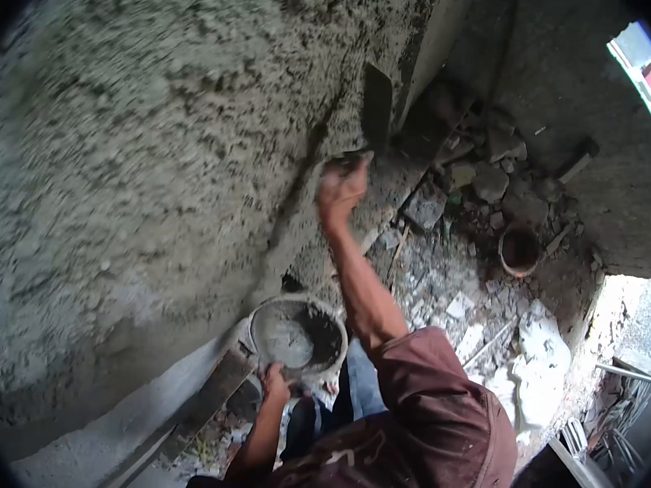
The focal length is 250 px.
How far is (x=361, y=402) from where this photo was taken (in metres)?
0.558

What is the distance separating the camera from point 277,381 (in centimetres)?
49.8

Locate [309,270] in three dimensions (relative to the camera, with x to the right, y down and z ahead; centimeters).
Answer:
(-6.9, 11.6, 108.2)

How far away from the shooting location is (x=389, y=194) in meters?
1.041

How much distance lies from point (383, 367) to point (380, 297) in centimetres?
11.3

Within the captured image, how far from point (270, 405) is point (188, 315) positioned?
0.261 meters

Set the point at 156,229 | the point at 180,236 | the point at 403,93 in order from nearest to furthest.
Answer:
the point at 156,229 < the point at 180,236 < the point at 403,93

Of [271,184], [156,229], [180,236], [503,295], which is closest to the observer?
[156,229]

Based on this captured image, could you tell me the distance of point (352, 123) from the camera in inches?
19.04

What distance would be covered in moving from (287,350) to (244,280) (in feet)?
1.063

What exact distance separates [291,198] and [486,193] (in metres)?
1.075

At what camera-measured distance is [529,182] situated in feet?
3.174

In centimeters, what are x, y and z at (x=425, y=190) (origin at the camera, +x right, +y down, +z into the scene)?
(46.8, -25.1, 109.8)

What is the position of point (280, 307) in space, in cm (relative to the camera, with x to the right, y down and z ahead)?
(-13.0, 18.4, 70.9)

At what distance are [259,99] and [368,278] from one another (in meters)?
0.298

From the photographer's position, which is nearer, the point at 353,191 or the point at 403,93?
the point at 353,191

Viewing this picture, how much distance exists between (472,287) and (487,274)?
111 mm

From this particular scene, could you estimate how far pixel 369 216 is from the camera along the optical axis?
1047mm

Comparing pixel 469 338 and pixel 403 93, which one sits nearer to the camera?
pixel 403 93

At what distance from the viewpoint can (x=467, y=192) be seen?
3.769 ft

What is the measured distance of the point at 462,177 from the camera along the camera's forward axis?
1.059 meters

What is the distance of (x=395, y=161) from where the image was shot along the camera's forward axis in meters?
1.048
